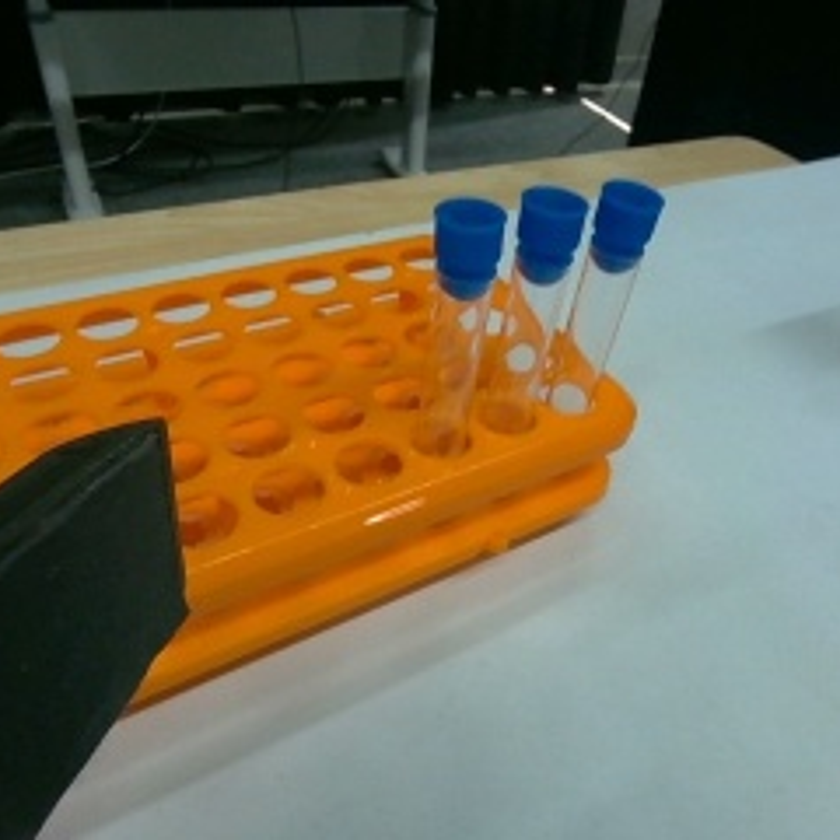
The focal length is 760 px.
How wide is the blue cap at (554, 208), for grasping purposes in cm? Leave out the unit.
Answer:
1.4
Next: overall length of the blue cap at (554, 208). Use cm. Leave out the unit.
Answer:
2.3
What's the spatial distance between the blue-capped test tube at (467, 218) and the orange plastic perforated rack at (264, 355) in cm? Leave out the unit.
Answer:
9.0
